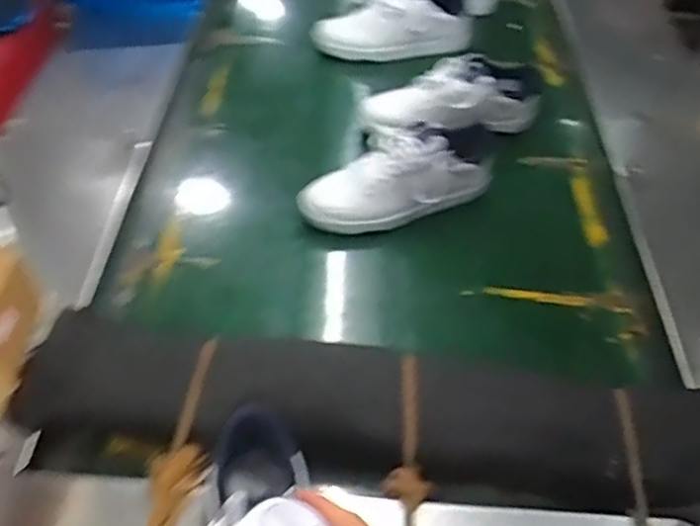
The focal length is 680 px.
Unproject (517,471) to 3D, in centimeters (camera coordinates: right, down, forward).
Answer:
(19.1, 23.7, 78.0)

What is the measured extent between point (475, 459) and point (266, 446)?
24.9 cm

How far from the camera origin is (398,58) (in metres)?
1.300

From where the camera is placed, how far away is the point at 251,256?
1.013 meters

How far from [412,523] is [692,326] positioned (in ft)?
3.044

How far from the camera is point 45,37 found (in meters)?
1.322

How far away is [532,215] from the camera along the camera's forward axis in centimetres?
103.8

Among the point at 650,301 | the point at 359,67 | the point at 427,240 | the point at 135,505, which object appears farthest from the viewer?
the point at 359,67

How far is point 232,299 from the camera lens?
100.0 cm

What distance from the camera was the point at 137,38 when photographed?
4.497 ft

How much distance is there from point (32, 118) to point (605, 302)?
0.903 metres

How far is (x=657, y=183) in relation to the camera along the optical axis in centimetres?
102.5

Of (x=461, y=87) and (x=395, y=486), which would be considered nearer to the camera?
(x=395, y=486)

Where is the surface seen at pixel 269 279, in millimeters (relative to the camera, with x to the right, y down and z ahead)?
(-121, 24, 1024)

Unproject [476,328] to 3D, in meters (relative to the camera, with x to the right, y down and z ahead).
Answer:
(0.169, 0.088, 0.919)

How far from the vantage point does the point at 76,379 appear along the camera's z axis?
78.7 cm

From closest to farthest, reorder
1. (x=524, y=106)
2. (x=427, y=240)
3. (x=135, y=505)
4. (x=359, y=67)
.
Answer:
1. (x=135, y=505)
2. (x=427, y=240)
3. (x=524, y=106)
4. (x=359, y=67)

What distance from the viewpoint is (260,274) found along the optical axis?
1.019 m

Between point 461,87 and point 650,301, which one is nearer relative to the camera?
point 650,301

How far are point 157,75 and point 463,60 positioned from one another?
1.651ft

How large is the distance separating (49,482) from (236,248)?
0.404 meters

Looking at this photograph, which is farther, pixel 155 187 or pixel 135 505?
pixel 155 187

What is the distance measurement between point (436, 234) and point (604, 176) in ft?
0.923
